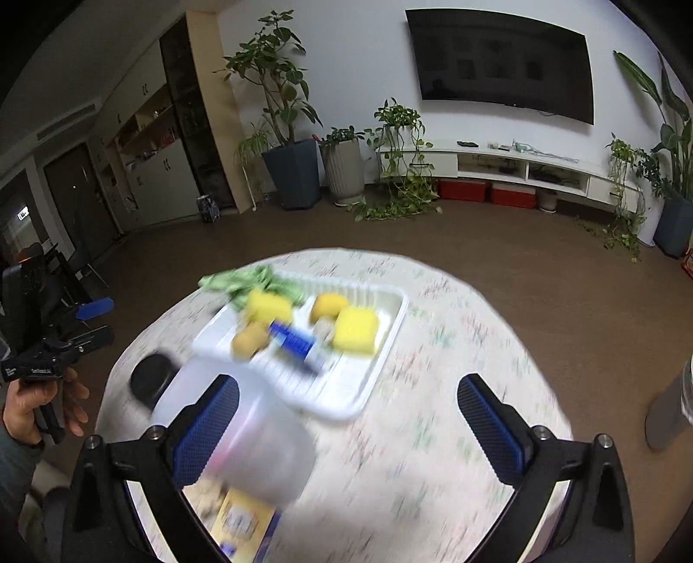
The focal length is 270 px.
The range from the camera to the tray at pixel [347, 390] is 29.3 cm.
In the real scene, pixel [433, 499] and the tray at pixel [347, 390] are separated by 15.6 cm, point to point.
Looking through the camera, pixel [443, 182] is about 164.4 cm away.
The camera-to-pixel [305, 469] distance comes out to 21.1 cm.
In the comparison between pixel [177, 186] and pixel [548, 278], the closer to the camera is pixel [548, 278].
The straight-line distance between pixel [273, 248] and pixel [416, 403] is 153.2 cm.
